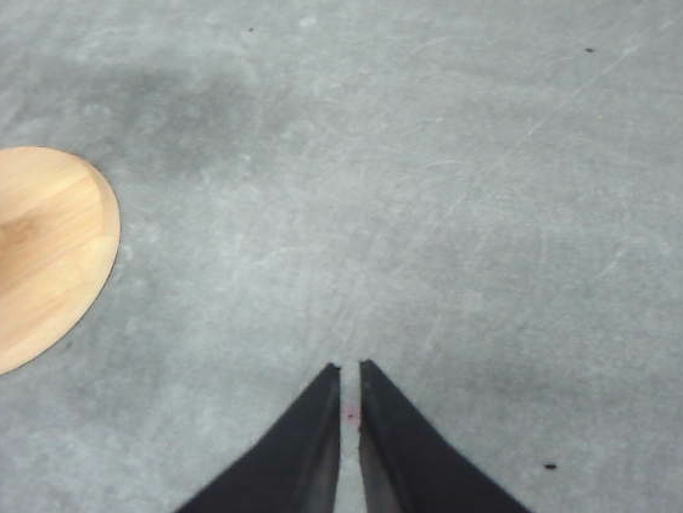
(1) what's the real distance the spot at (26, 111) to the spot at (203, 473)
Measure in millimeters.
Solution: 287 millimeters.
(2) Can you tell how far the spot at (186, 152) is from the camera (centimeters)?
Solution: 35.1 centimeters.
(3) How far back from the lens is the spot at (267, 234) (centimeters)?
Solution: 31.5 centimeters.
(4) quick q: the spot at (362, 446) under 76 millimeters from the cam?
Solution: Nope.
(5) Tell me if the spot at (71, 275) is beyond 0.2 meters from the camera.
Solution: Yep.
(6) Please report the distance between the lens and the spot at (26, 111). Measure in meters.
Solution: 0.391 meters.
